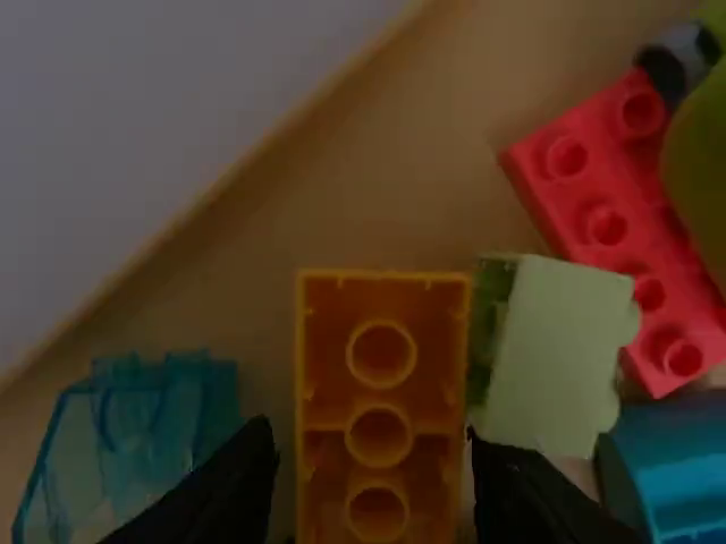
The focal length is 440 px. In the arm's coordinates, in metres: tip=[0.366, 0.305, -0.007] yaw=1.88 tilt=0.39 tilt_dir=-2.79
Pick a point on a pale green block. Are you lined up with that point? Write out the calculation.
Pale green block: at (556, 353)
Where the gripper would land: (375, 436)
Error right in the image ≈ 0.031 m
Error up in the image ≈ 0.023 m
Image right, in the arm's axes = (cos(yaw), sin(yaw)) = (cos(1.88), sin(1.88)) = (-0.304, 0.953)
Image up, in the arm's axes = (-sin(yaw), cos(yaw)) = (-0.953, -0.304)
Move = error right × image right + error up × image up = 0.031 × (-0.304, 0.953) + 0.023 × (-0.953, -0.304) = (-0.031, 0.023) m
Goal = tip + move = (0.366, 0.305) + (-0.031, 0.023) = (0.335, 0.328) m
Distance to move = √((-0.031)² + 0.023²) = 0.039 m
Lined up (within 0.02 m)? 0.039 ≥ 0.02, so no
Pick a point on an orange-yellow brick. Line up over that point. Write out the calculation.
Orange-yellow brick: at (382, 391)
Where the gripper would land: (375, 436)
Error right in the image ≈ 0.002 m
Error up in the image ≈ 0.014 m
Image right, in the arm's axes = (cos(yaw), sin(yaw)) = (cos(1.88), sin(1.88)) = (-0.304, 0.953)
Image up, in the arm's axes = (-sin(yaw), cos(yaw)) = (-0.953, -0.304)
Move = error right × image right + error up × image up = 0.002 × (-0.304, 0.953) + 0.014 × (-0.953, -0.304) = (-0.014, -0.002) m
Goal = tip + move = (0.366, 0.305) + (-0.014, -0.002) = (0.352, 0.303) m
Distance to move = √((-0.014)² + (-0.002)²) = 0.014 m
Lined up before the move (within 0.02 m)? 0.014 < 0.02, so yes
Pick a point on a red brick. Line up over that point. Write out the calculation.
Red brick: at (607, 221)
Where the gripper would land: (375, 436)
Error right in the image ≈ 0.050 m
Error up in the image ≈ 0.046 m
Image right, in the arm's axes = (cos(yaw), sin(yaw)) = (cos(1.88), sin(1.88)) = (-0.304, 0.953)
Image up, in the arm's axes = (-sin(yaw), cos(yaw)) = (-0.953, -0.304)
Move = error right × image right + error up × image up = 0.050 × (-0.304, 0.953) + 0.046 × (-0.953, -0.304) = (-0.059, 0.034) m
Goal = tip + move = (0.366, 0.305) + (-0.059, 0.034) = (0.307, 0.339) m
Distance to move = √((-0.059)² + 0.034²) = 0.068 m
Lined up before the move (within 0.02 m)? 0.068 ≥ 0.02, so no
